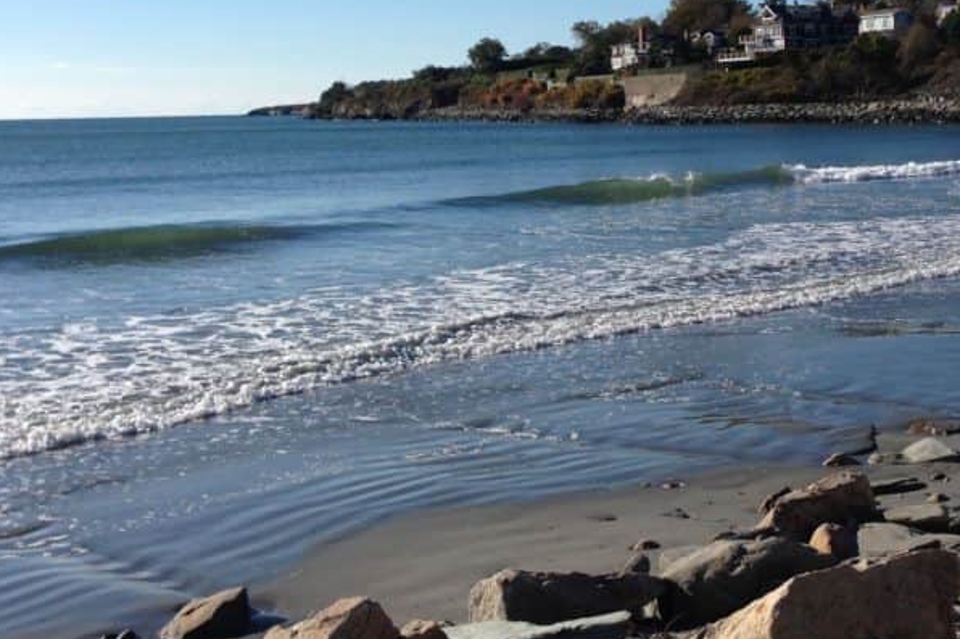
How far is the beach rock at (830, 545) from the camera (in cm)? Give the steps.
Edge pixels: (807, 543), (859, 543)
True size ≈ 27.5 cm
Apparent size = 859 − 807 = 52 px
Focal length ≈ 1290 px
Distance from the camera = focal length × true size ÷ apparent size = 1290 × 27.5 ÷ 52 = 682.2 cm
